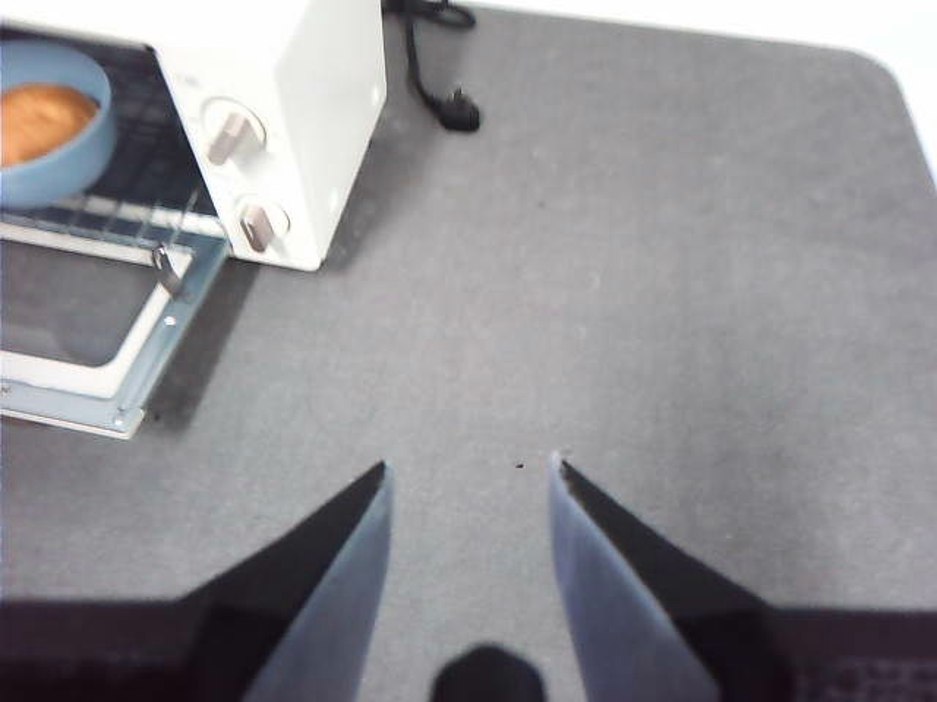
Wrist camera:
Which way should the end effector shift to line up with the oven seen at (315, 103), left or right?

Confirmed: left.

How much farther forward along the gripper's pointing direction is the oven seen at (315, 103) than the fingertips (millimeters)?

Looks like 323 mm.

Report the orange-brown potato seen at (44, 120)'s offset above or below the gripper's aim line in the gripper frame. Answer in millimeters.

It's 57 mm up in the gripper's frame.

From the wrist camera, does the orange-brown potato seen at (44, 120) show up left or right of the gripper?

Left, judging by the image.

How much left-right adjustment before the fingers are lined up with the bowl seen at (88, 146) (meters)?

From here, 0.236 m to the left.

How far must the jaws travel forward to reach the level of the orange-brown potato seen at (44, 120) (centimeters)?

30.9 cm or so.

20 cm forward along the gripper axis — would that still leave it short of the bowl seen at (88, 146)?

yes

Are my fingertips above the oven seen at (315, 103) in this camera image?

No.

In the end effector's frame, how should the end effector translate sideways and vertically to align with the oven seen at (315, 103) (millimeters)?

Move the gripper 101 mm to the left and 66 mm up.

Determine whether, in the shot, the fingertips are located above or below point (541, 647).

In the shot, the fingertips are above point (541, 647).

